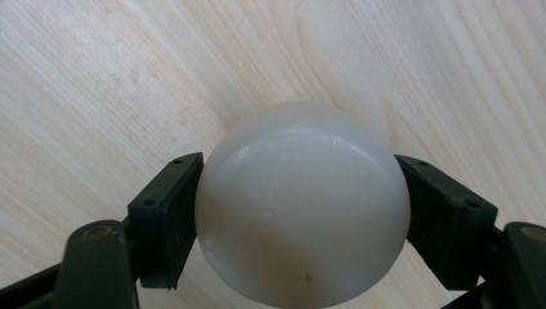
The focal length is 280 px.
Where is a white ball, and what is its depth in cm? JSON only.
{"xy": [301, 204], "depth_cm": 7.1}
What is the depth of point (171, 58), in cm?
13.2
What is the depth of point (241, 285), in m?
0.078
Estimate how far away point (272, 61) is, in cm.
13.5
